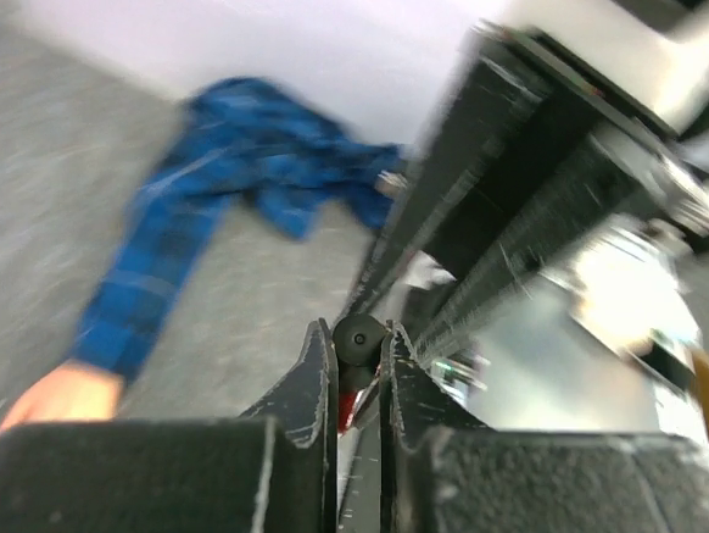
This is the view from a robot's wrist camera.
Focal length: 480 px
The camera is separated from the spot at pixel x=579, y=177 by 5.2 in.
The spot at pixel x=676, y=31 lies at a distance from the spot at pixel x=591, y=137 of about 1.3 in.
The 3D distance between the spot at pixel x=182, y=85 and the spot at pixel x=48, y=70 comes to 7.3 in.
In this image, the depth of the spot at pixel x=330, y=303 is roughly 26.1 in.
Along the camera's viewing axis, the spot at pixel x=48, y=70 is 27.8 in out.
